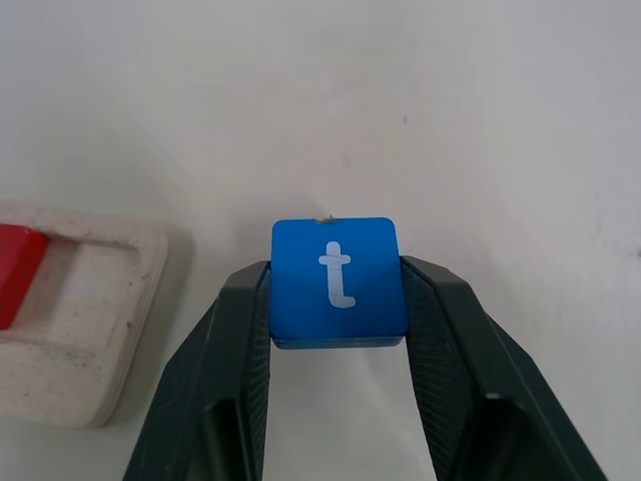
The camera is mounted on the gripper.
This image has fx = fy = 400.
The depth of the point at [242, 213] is 13.6 cm.
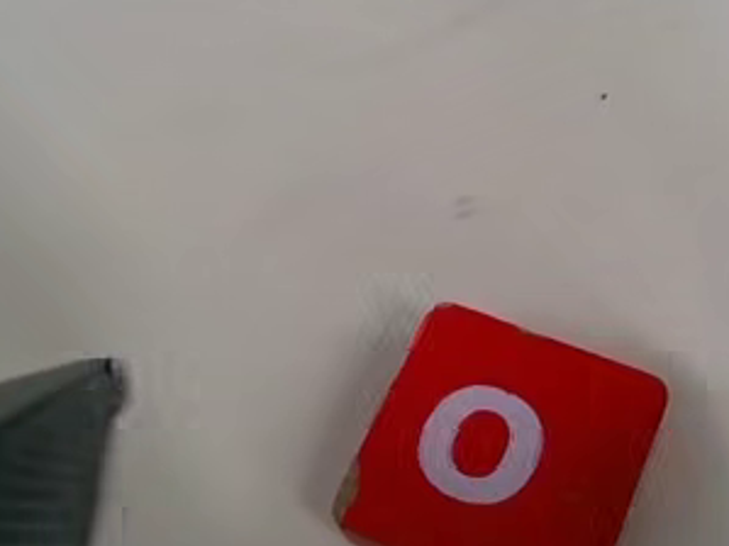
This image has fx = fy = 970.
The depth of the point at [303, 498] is 12.1 cm.
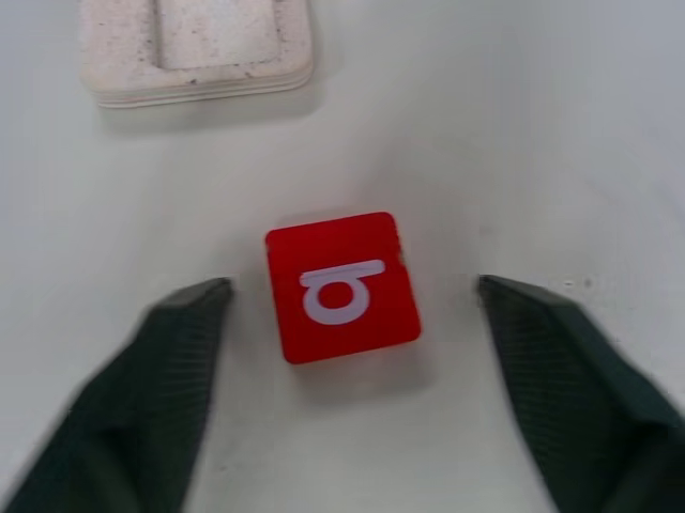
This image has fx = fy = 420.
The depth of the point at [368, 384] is 9.7 cm.
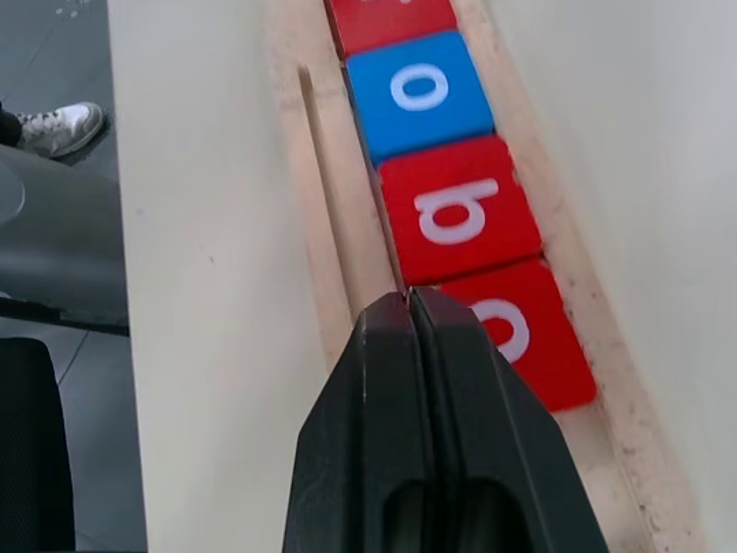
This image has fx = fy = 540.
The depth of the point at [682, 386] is 11.3 cm.
